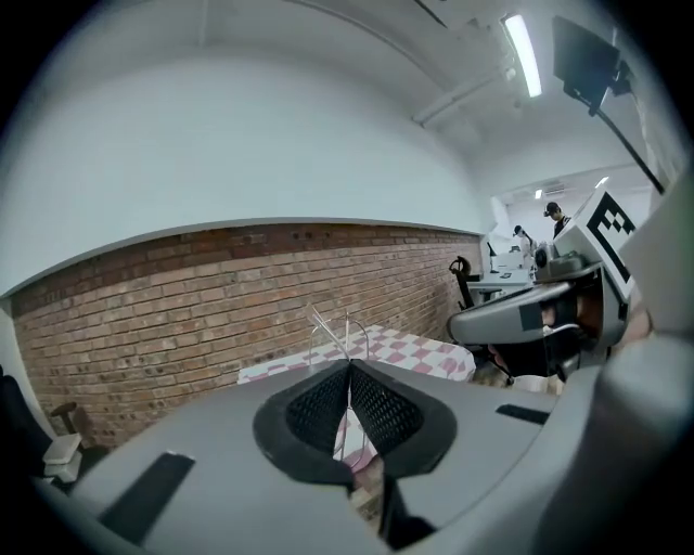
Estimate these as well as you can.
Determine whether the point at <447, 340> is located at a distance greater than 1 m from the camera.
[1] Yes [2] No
1
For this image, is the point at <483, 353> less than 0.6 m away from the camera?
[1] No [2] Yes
1
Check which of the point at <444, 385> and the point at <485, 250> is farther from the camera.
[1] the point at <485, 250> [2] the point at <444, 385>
1
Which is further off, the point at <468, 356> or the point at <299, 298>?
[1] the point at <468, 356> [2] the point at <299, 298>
2
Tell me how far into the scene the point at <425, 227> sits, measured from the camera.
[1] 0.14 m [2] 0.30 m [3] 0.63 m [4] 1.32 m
4
